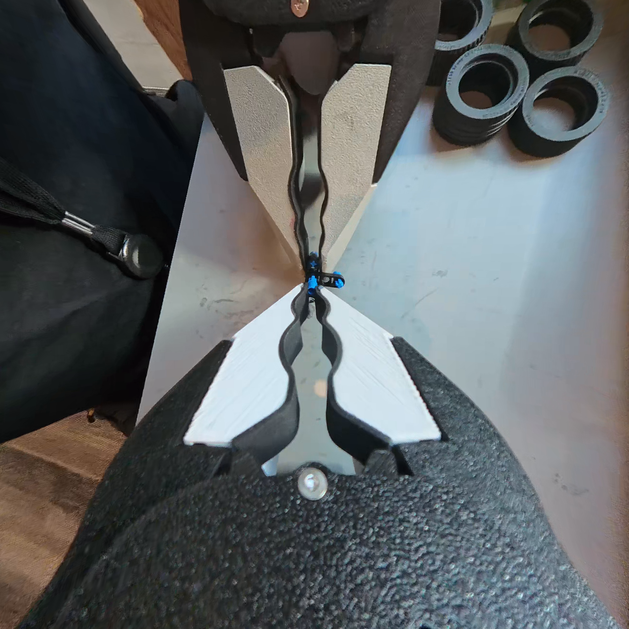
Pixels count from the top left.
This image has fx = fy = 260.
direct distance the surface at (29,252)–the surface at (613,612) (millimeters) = 382
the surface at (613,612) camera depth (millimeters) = 143
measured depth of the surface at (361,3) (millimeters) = 83
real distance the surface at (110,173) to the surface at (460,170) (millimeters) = 234
